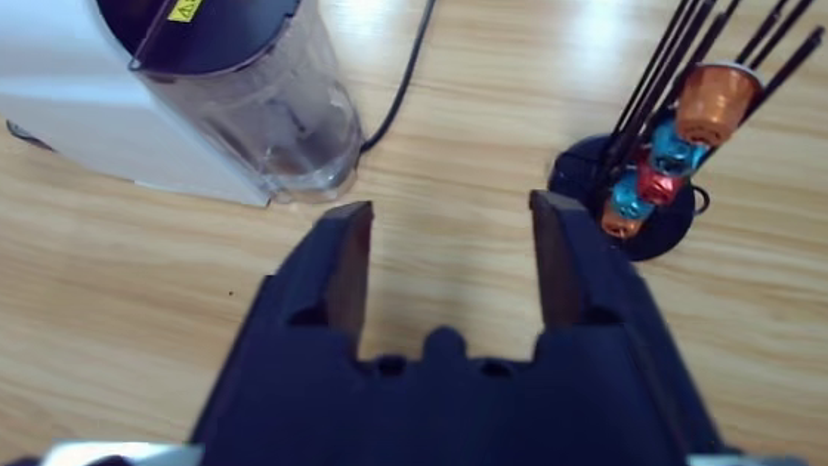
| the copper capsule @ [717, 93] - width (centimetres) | 3 |
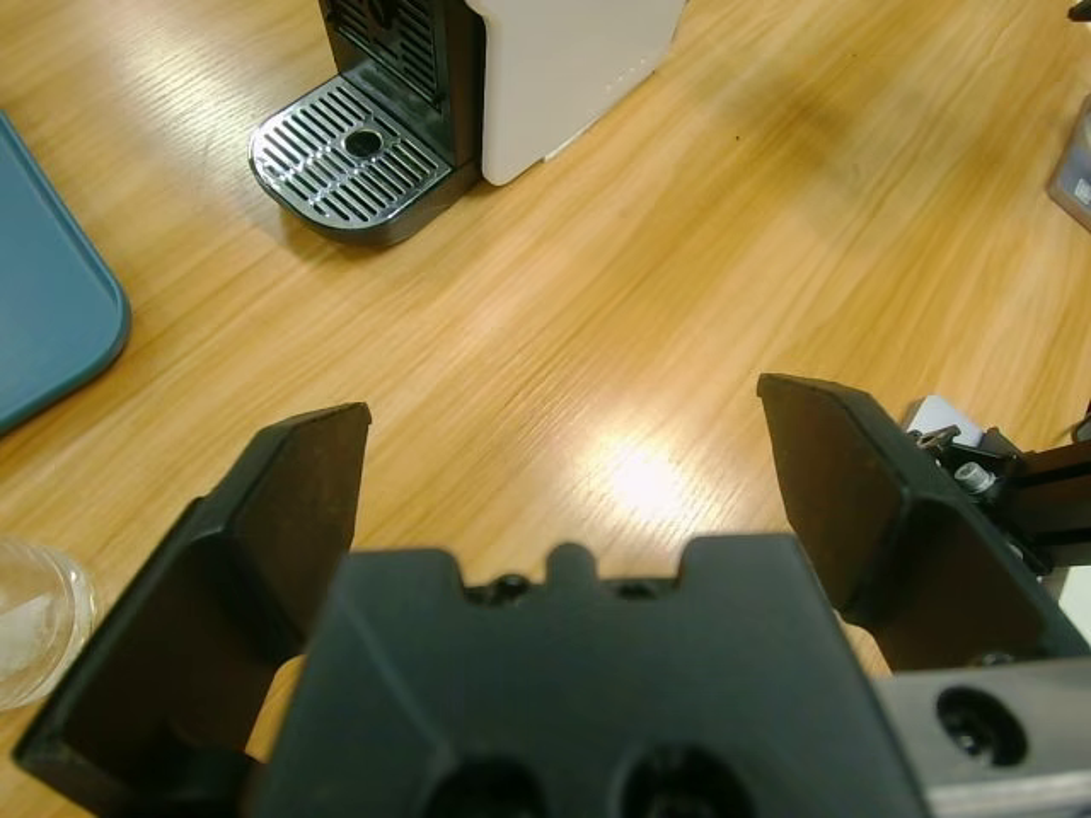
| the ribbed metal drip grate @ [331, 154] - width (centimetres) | 8 |
